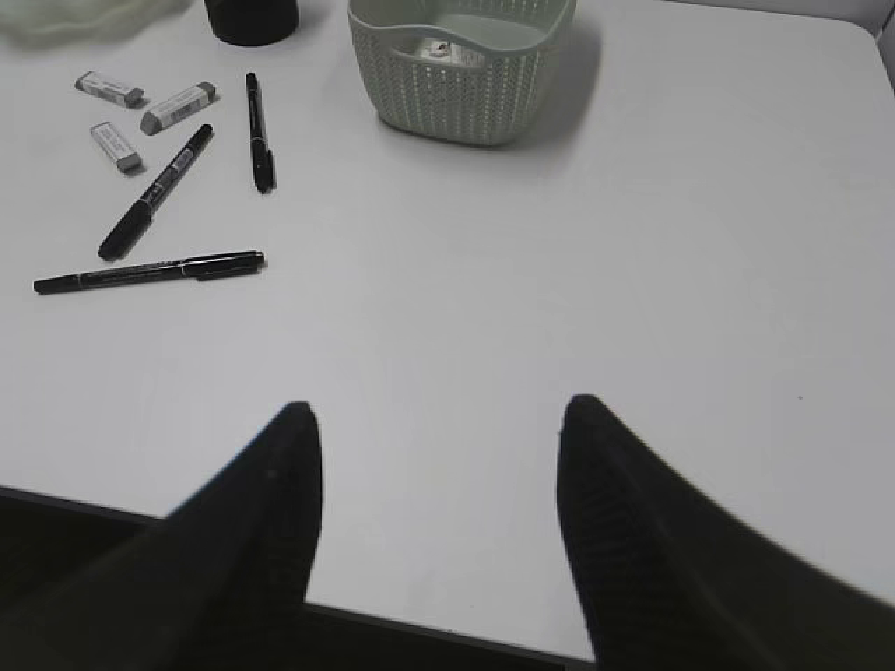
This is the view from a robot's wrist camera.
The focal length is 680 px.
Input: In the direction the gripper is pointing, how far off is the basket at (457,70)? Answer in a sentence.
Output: The remaining forward travel before the fingers are even with the basket at (457,70) is 38.4 centimetres.
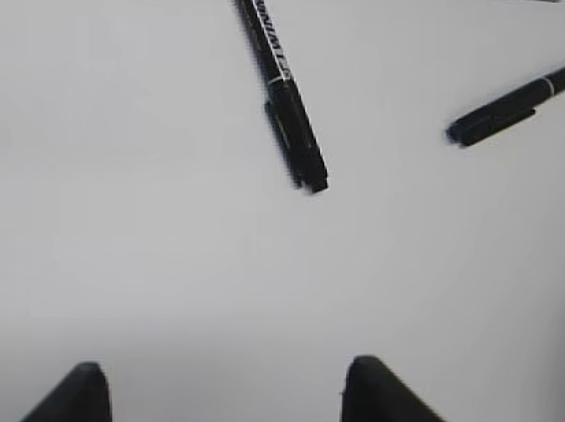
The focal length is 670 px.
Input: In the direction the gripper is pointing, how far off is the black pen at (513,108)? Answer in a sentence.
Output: The remaining forward travel before the fingers are even with the black pen at (513,108) is 19.6 centimetres.
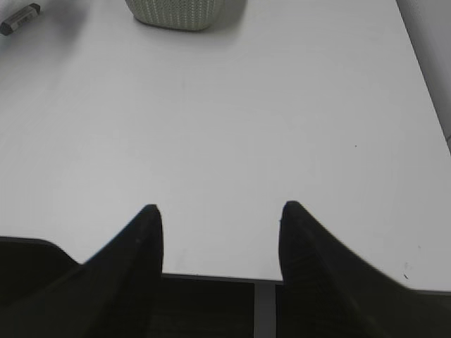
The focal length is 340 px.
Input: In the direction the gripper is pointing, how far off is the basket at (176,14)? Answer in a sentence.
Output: The remaining forward travel before the fingers are even with the basket at (176,14) is 40.3 centimetres.
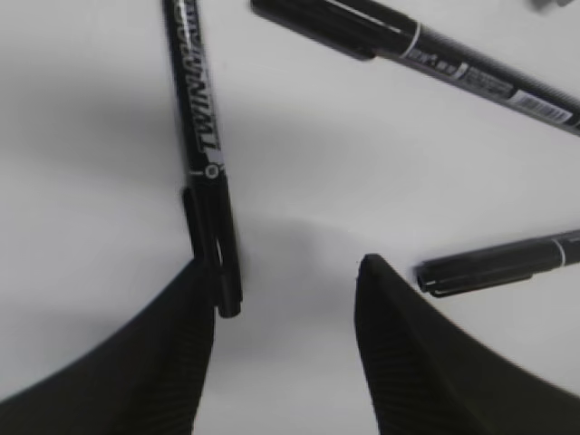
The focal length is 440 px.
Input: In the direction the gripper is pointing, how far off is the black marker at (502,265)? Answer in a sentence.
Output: The remaining forward travel before the fingers are even with the black marker at (502,265) is 2.6 centimetres.
